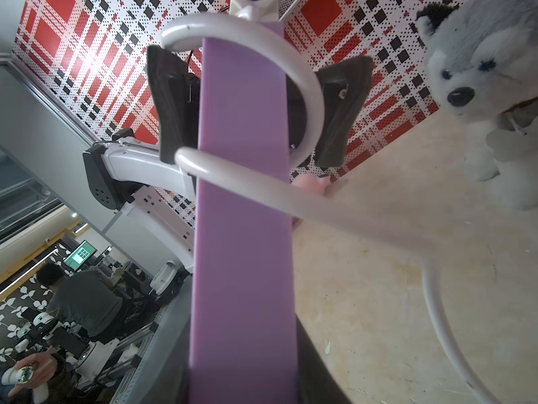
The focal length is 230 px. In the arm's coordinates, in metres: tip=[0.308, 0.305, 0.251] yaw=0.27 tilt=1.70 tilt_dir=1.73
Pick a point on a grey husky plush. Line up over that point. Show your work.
Grey husky plush: pixel (492, 42)
Going straight down, the gripper lands: below the picture
Gap right in the picture ≈ 0.261 m
Gap up in the picture ≈ 0.153 m
Picture right, in the arm's axes = (cos(yaw), sin(yaw)) = (cos(0.27), sin(0.27)) = (0.964, 0.267)
Picture up, in the arm's axes = (-sin(yaw), cos(yaw)) = (-0.267, 0.964)
Move = gap right * picture right + gap up * picture up = 0.261 * (0.964, 0.267) + 0.153 * (-0.267, 0.964) = (0.211, 0.217) m
New position = tip + move = (0.308, 0.305) + (0.211, 0.217) = (0.519, 0.522) m
Length of the move = sqrt(0.211^2 + 0.217^2) = 0.303 m
Lined up before the move (within 0.02 m)? 0.303 >= 0.02, so no
